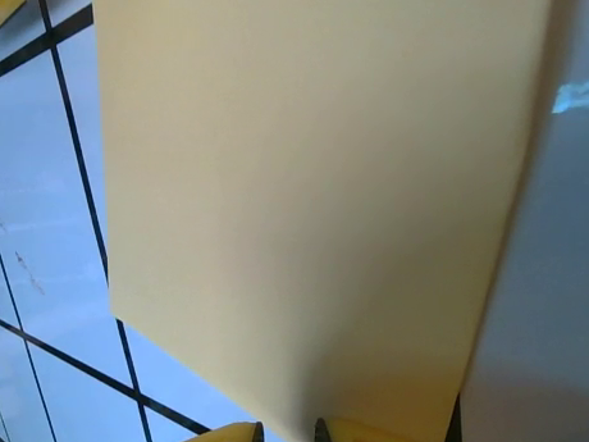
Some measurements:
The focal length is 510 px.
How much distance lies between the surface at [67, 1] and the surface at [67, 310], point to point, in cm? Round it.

It comes to 10 centimetres.

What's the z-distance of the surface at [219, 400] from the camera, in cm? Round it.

The surface at [219, 400] sits about 11 centimetres away.

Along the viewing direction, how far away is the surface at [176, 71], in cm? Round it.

10 centimetres from the camera.

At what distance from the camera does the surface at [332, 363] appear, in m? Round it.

That's 0.09 metres.

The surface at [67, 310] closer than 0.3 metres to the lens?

yep

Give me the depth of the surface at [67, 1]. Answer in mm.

The camera is 117 millimetres from the surface at [67, 1].

